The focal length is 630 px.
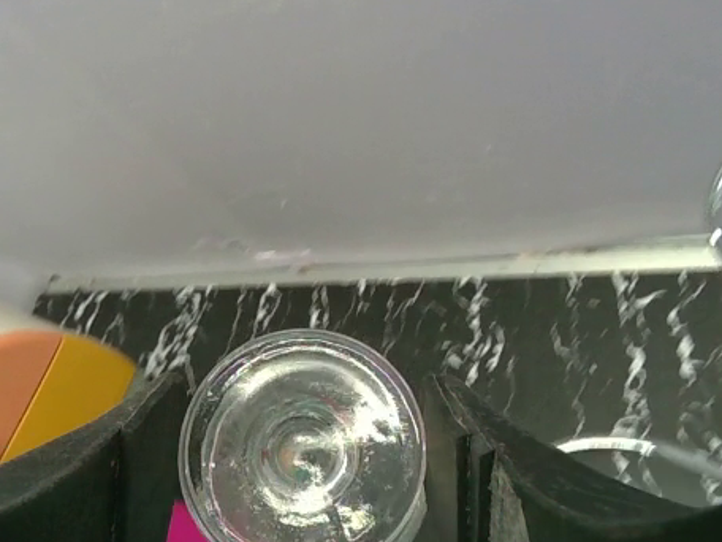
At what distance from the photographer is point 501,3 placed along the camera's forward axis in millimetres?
348

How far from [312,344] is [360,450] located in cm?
2.7

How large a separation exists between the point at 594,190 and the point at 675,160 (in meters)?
0.059

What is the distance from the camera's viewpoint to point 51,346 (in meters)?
0.476

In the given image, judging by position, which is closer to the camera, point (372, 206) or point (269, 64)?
point (269, 64)

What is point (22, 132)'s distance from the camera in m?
0.533

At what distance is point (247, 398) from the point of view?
0.453 ft

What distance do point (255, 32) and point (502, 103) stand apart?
0.163 metres

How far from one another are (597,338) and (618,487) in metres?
0.432

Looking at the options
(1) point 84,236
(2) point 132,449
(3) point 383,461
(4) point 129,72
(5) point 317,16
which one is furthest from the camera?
(1) point 84,236

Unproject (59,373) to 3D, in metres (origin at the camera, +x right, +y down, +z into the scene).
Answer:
(-0.241, 0.081, 0.482)

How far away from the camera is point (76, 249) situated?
0.735 metres

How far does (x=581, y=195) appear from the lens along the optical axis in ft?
1.575

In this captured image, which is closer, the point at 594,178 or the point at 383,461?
the point at 383,461

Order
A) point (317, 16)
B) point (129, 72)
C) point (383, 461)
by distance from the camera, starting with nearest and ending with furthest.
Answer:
point (383, 461) < point (317, 16) < point (129, 72)

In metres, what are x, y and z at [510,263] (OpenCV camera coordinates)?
(0.128, -0.005, 0.542)

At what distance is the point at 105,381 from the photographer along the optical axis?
0.516m

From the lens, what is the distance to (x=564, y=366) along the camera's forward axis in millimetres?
485

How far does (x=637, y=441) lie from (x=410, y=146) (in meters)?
0.267

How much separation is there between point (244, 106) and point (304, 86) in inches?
2.17

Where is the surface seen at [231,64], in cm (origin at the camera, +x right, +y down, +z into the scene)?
(-8.6, -13.7, 42.2)

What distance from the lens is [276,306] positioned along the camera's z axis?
632mm

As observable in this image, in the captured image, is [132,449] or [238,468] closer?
[132,449]
